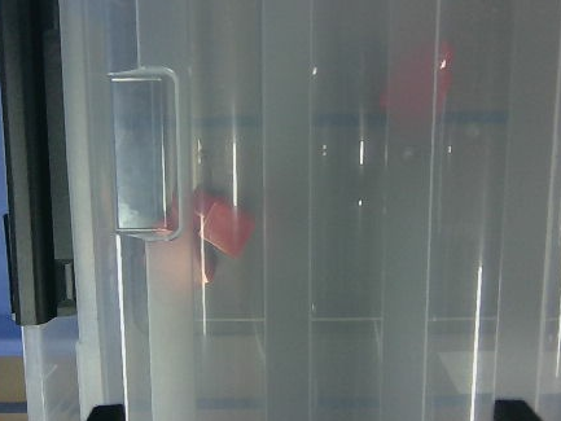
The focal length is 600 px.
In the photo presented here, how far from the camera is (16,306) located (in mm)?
305

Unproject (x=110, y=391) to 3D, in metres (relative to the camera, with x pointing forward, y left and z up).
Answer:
(0.311, 0.088, -0.094)

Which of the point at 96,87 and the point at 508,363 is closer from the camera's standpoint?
the point at 96,87

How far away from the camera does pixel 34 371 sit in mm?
316

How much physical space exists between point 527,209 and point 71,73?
232mm

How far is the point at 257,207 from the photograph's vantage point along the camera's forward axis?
0.976 feet

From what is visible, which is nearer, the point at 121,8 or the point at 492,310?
the point at 121,8

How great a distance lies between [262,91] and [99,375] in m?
0.167

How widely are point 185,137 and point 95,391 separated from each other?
140 mm

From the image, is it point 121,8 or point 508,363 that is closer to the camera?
point 121,8

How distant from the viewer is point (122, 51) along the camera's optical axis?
11.21 inches

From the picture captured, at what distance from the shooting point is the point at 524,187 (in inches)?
11.72

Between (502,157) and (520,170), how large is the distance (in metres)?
0.011

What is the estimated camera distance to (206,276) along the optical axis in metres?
0.303

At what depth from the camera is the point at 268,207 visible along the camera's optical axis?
11.72 inches

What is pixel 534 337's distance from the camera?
1.019 ft

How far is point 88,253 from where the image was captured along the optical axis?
30.3 centimetres

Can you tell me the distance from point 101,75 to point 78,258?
0.093 metres

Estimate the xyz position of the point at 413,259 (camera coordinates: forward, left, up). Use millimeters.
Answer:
(303, -66, -25)

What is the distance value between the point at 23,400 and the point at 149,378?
0.251 m

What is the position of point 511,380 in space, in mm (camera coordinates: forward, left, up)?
(315, -118, -87)
